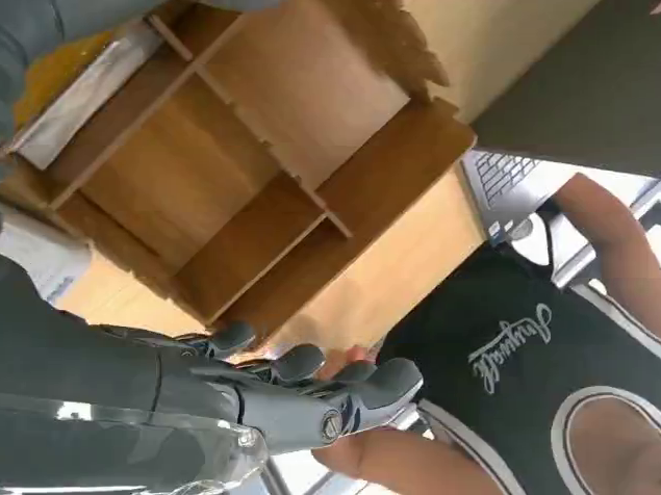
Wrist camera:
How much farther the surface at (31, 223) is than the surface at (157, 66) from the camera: 4.6 centimeters.
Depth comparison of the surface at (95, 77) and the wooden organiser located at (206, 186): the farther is the wooden organiser located at (206, 186).
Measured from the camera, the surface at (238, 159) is 27.9 centimeters away.
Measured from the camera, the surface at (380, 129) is 30.7 centimeters away.
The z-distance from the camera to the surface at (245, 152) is 27.9 centimeters.
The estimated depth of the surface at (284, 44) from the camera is 26.2 centimeters.
